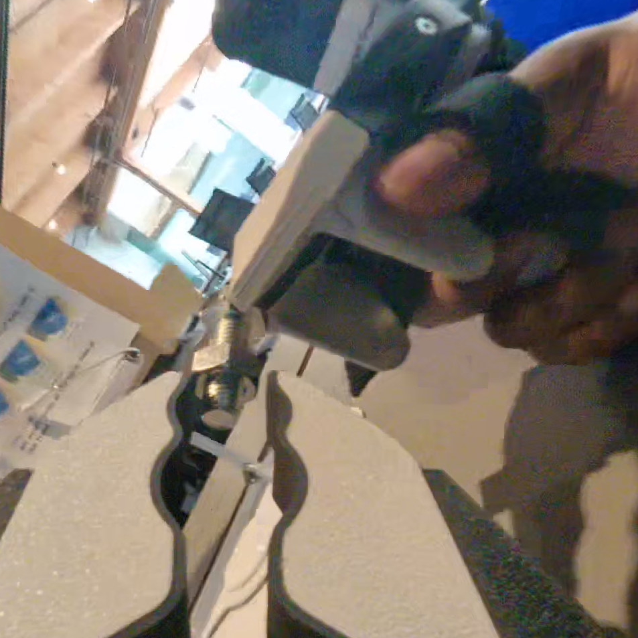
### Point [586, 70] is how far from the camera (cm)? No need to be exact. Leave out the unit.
17

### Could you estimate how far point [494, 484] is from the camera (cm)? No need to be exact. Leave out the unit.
23

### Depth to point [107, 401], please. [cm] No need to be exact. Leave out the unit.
38

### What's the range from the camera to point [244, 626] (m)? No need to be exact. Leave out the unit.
0.31

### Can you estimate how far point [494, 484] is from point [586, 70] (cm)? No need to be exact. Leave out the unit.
15

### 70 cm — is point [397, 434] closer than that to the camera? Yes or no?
Yes.

